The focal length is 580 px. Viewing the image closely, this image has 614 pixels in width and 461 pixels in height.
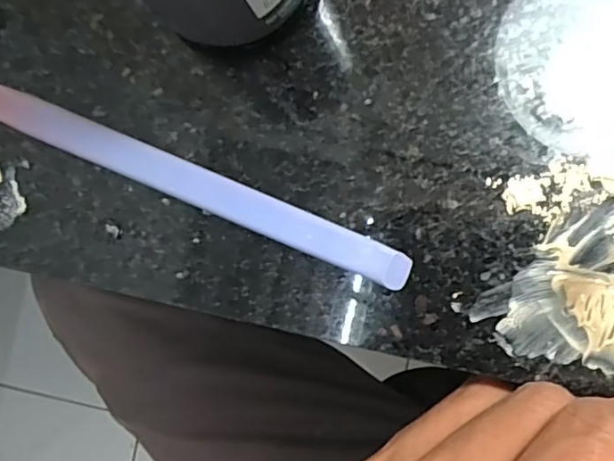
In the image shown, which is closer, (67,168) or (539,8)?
(539,8)

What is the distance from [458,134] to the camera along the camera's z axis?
0.15m

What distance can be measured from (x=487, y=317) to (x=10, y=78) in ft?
0.45

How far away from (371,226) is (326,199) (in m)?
0.01

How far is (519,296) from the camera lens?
0.14m

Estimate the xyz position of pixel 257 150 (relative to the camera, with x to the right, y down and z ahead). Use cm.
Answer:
(-1.1, -2.0, 15.6)

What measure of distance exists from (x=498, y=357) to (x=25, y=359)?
109.8 cm

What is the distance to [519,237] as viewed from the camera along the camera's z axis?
140 mm

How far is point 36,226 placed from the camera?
0.546ft

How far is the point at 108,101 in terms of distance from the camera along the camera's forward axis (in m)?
0.17

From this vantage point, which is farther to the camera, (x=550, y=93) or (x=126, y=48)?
(x=126, y=48)

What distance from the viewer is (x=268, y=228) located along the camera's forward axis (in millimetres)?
151

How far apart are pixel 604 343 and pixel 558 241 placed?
28mm

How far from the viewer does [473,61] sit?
0.15m

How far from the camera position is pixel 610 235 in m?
0.14

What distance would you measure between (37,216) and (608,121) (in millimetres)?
148

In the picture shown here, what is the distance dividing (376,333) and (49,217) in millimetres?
91

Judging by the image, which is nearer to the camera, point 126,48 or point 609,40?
point 609,40

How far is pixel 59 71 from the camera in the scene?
0.554 feet

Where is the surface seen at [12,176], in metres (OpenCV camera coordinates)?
(-0.076, -0.013, 0.171)

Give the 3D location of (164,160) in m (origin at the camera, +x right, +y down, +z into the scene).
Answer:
(-0.035, -0.017, 0.160)
